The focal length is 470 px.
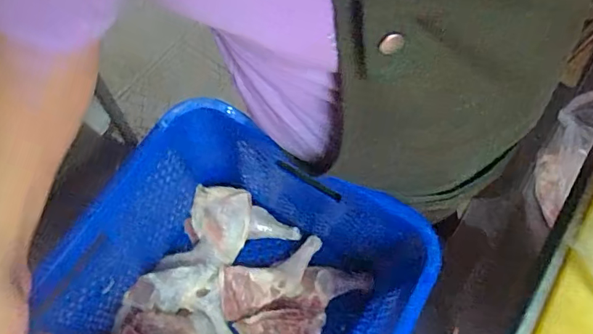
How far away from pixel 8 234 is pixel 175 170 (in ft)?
0.952

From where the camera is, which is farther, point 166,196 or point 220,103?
point 166,196

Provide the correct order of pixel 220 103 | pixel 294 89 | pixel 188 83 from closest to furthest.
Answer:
pixel 294 89, pixel 220 103, pixel 188 83

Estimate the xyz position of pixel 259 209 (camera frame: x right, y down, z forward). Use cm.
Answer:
(-6.4, 7.4, 82.0)

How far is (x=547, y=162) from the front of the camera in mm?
959

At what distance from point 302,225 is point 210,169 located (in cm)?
19.0

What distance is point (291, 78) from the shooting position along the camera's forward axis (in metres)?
0.357

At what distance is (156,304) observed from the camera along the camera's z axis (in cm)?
69.9

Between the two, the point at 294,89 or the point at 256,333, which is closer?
the point at 294,89

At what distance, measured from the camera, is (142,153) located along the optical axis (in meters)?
0.552

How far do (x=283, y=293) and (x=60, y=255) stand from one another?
355 mm

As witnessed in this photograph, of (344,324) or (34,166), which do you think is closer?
(34,166)

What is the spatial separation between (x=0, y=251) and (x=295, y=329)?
1.497 ft

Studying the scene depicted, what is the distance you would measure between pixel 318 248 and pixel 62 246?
0.407 meters

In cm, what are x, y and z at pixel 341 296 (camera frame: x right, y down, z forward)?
(7.4, 21.3, 77.7)

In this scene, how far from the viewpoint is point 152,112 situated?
1676 millimetres

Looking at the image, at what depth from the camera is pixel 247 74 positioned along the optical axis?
0.419 m

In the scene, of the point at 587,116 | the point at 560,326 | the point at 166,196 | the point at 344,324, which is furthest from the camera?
the point at 587,116

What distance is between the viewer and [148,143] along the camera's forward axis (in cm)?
55.6

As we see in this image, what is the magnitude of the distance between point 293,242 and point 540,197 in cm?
51.3

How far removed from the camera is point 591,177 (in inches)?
22.00

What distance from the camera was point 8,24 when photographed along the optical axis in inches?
12.28

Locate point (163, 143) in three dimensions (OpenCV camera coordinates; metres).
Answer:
(-0.164, -0.028, 0.580)
